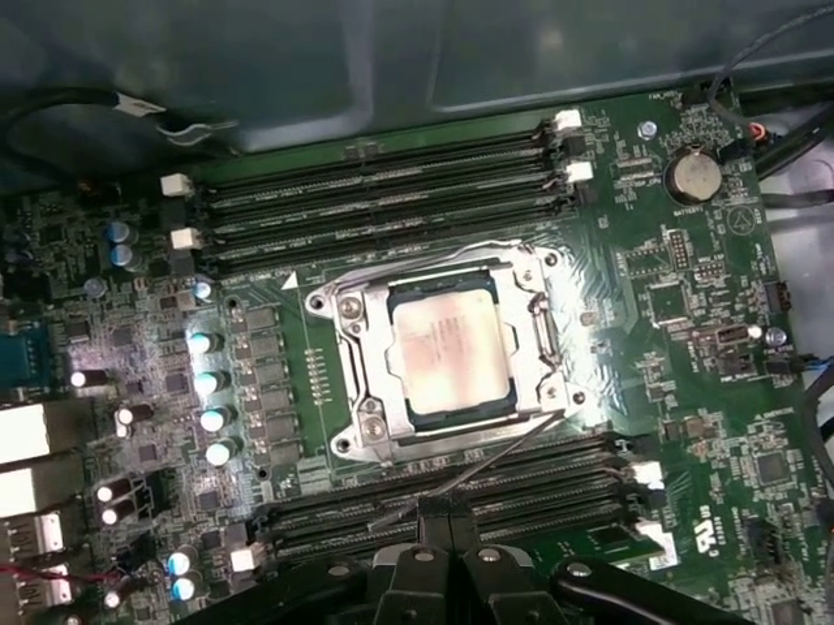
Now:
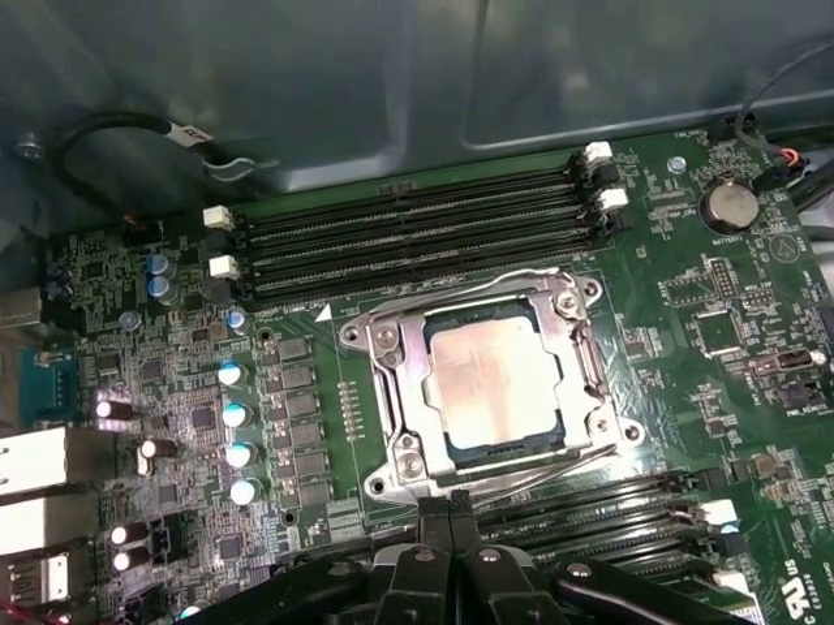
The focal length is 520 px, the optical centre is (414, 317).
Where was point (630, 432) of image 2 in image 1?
[577, 397]
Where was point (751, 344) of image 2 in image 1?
[697, 315]
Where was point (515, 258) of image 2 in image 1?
[479, 227]
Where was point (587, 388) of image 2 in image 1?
[540, 358]
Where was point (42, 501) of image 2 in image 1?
[29, 471]
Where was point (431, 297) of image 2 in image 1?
[396, 267]
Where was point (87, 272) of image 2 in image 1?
[46, 236]
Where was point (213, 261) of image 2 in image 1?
[174, 233]
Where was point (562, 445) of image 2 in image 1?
[514, 410]
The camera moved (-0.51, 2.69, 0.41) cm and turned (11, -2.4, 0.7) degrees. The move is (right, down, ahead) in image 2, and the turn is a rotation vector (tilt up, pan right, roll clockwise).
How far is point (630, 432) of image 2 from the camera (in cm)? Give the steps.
In image 1: (577, 397)
Lens distortion: small
With the camera's turn undone = (577, 397) rotated by (-11, 2.4, -0.7) degrees = (612, 503)
Disparity in y = 503 - 432 = 71 px
Pixels from centre = 503 - 317 = 186 px
Depth = (focal length * move down - pixels from centre * move ahead) / disparity = (520 * 2.69 - 186 * 0.41) / 71 = (1398.8 - 76.26) / 71 = 1322.54 / 71 = 18.6 cm
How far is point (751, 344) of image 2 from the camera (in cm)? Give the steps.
In image 1: (697, 315)
Lens distortion: small
With the camera's turn undone = (697, 315) rotated by (-11, 2.4, -0.7) degrees = (732, 413)
Disparity in y = 413 - 344 = 69 px
Pixels from centre = 413 - 317 = 96 px
Depth = (focal length * move down - pixels from centre * move ahead) / disparity = (520 * 2.69 - 96 * 0.41) / 69 = (1398.8 - 39.36) / 69 = 1359.44 / 69 = 19.7 cm
